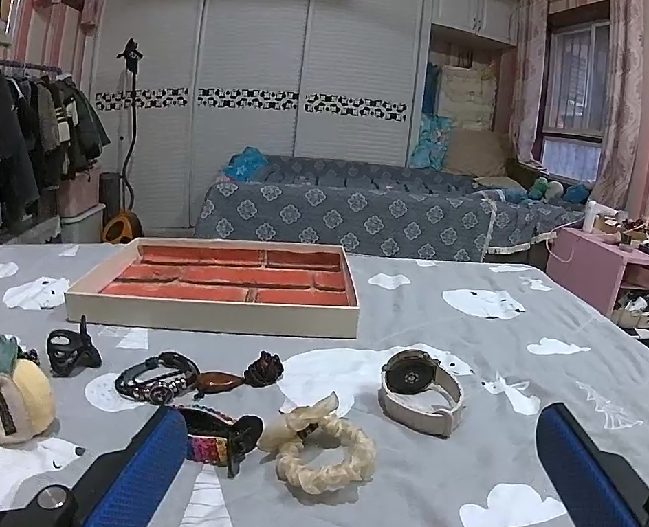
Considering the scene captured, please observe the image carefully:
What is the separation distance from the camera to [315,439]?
0.927 feet

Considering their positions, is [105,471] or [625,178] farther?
[625,178]

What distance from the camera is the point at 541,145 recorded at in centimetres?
345.3

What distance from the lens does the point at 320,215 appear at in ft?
5.958

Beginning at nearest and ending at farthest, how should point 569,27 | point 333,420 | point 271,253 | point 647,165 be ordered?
1. point 333,420
2. point 271,253
3. point 647,165
4. point 569,27

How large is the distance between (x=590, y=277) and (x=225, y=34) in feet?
11.133

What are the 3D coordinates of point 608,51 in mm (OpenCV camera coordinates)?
(2162, -1716, 2476)

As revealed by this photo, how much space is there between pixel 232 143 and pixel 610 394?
3694mm

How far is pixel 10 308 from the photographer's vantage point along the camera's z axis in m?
0.438

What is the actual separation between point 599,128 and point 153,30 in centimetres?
384.5

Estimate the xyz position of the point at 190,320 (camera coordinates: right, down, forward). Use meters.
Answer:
(-0.142, 0.058, 0.431)

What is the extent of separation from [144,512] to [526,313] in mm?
540

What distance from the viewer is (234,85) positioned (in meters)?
3.487

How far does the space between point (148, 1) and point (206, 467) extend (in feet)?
13.491

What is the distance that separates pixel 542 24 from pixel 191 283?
152.08 inches

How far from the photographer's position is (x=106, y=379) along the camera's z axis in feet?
1.095

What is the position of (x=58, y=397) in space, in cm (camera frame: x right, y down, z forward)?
(-22.9, 10.9, 29.7)

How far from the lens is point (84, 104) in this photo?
2.346 metres

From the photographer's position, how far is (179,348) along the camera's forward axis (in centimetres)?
40.1

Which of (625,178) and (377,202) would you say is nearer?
(377,202)

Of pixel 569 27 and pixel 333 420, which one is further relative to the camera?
pixel 569 27

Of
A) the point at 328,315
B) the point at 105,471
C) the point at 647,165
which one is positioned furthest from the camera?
the point at 647,165

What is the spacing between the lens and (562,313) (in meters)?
0.518
